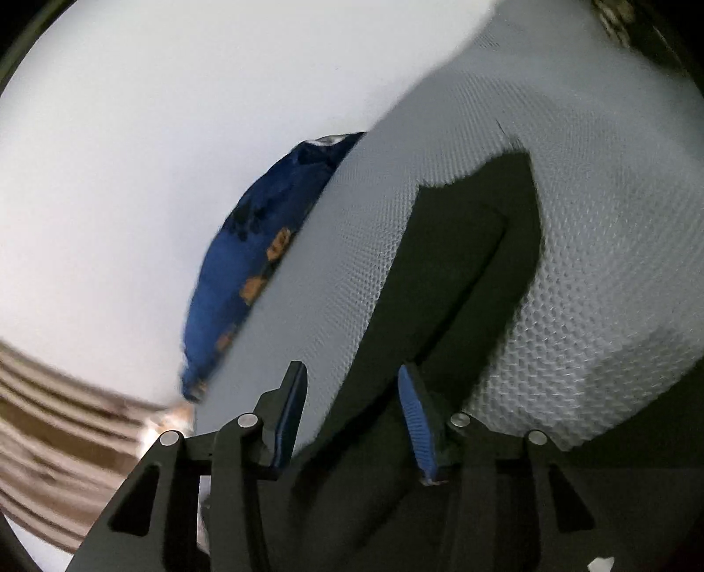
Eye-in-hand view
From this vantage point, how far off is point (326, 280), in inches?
12.1 in, roughly.
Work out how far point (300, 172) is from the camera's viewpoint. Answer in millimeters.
The depth is 372 mm.
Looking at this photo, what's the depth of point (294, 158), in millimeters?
Looks like 365 mm.
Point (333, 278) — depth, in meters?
Roughly 0.296 m from the viewpoint.
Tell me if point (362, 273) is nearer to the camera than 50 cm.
yes
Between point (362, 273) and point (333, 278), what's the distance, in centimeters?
It's about 5.1 cm.
